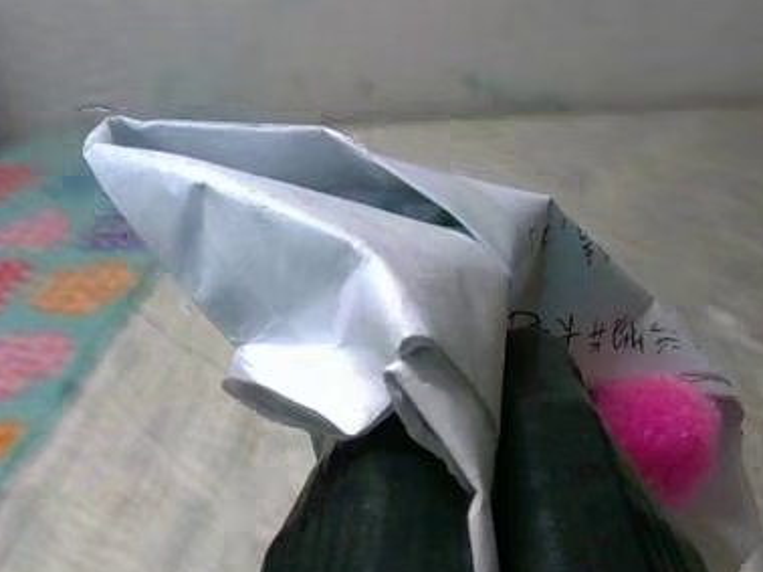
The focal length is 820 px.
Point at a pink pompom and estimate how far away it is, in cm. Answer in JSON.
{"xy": [665, 423], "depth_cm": 10.6}
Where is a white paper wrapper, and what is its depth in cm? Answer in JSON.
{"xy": [366, 277], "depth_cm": 7.3}
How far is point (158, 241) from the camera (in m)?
0.090
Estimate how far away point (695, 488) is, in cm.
11.0
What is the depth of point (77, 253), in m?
1.043
